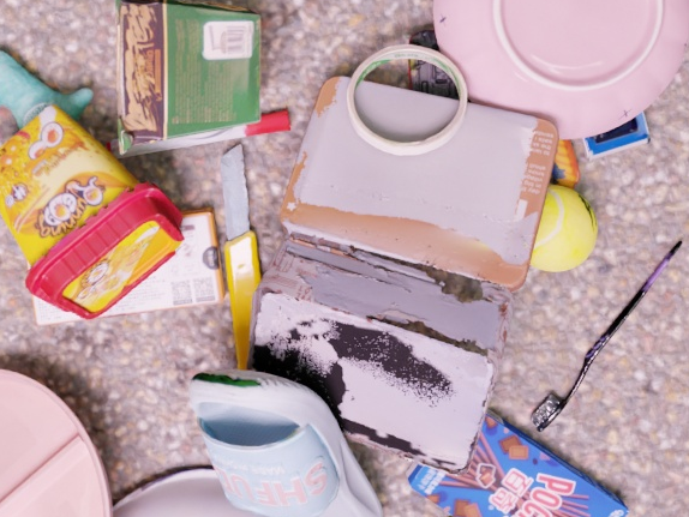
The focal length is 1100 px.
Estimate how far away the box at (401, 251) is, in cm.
79.6
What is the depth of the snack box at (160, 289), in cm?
87.7
